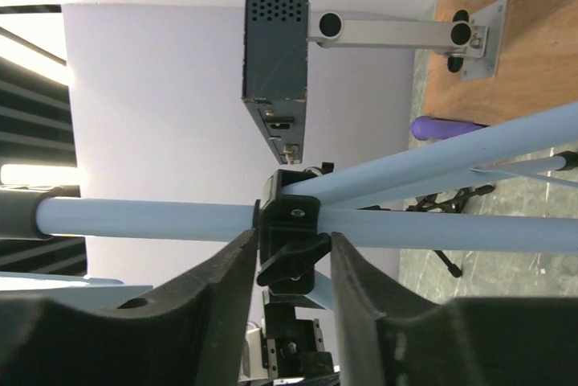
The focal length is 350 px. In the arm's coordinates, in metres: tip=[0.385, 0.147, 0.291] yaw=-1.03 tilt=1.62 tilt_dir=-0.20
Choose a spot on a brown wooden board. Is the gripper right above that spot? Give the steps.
Brown wooden board: at (563, 34)
Where the gripper would land: (312, 236)
Offset right in the image ≈ 0.172 m
Offset up in the image ≈ 0.222 m
Image right, in the arm's axes = (cos(yaw), sin(yaw)) = (cos(-1.03), sin(-1.03)) = (0.515, -0.857)
Image up, in the arm's axes = (-sin(yaw), cos(yaw)) = (0.857, 0.515)
Move = offset right · image right + offset up · image up = 0.172 · (0.515, -0.857) + 0.222 · (0.857, 0.515) = (0.279, -0.033) m
New position = tip + move = (0.385, 0.147) + (0.279, -0.033) = (0.664, 0.114) m
Distance to move = √(0.279² + (-0.033)²) = 0.281 m
Lined up (within 0.02 m)? 0.281 ≥ 0.02, so no
